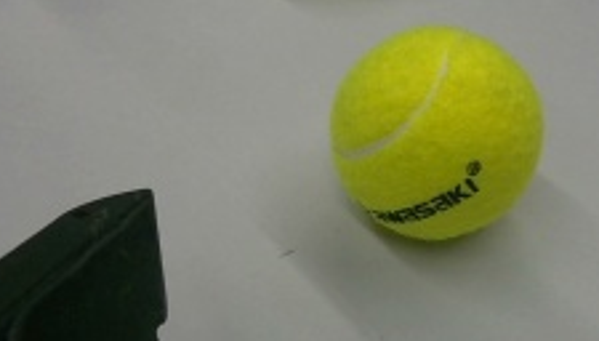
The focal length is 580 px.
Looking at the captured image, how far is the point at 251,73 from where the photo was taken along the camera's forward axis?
0.872ft

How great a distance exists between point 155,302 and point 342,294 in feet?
0.320

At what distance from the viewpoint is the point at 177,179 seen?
0.716 feet

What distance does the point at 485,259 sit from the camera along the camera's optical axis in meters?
0.187

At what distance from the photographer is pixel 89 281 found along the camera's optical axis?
0.245ft

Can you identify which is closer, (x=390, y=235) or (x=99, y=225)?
(x=99, y=225)

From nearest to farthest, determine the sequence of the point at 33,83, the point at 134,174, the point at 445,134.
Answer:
the point at 445,134 < the point at 134,174 < the point at 33,83

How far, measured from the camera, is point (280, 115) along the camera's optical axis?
24.4 cm

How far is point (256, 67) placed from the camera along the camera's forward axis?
268 millimetres

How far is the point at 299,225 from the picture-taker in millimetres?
201

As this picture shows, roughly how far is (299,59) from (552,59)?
0.407 feet

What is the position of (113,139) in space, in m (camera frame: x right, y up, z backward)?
(-0.070, 0.012, -0.235)

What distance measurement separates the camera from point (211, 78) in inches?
10.34

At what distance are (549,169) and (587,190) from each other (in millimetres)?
16

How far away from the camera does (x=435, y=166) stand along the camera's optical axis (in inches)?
5.98

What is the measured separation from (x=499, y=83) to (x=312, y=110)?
10.4 cm

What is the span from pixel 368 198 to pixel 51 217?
10.9 centimetres

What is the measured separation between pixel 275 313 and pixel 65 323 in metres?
0.112

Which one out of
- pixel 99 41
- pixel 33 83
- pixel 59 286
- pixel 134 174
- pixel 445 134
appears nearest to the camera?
pixel 59 286

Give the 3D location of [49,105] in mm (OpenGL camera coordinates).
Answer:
(-99, 26, -251)

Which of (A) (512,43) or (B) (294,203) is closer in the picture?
(B) (294,203)

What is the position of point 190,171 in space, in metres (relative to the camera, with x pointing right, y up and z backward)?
(-0.039, -0.001, -0.221)

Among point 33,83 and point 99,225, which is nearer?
point 99,225
